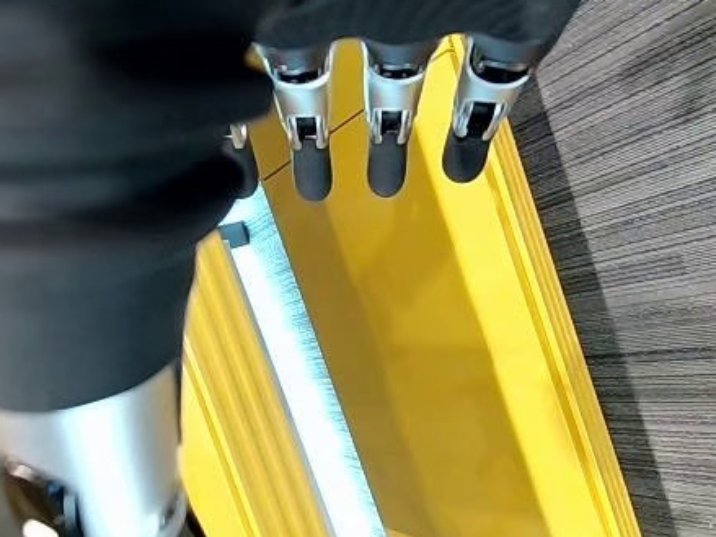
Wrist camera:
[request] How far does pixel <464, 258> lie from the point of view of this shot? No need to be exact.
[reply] Depth: 58 centimetres.
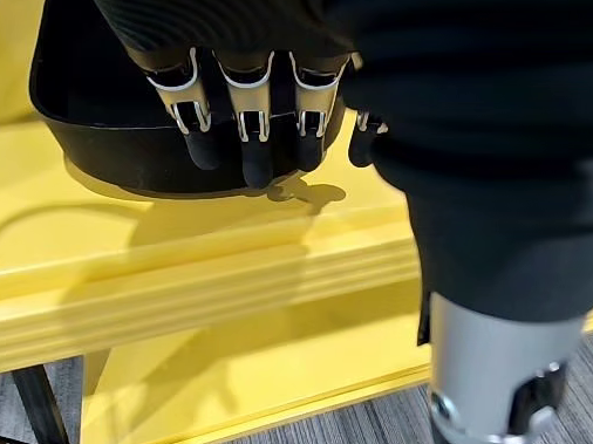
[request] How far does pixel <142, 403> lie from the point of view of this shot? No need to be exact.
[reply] Depth: 45 centimetres.
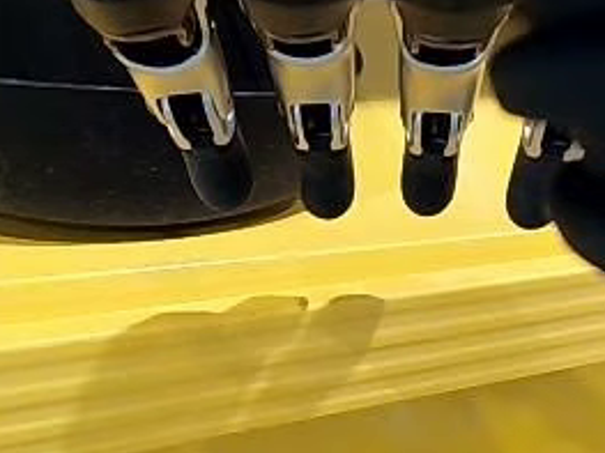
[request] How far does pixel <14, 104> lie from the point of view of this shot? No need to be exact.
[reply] Depth: 18 centimetres.
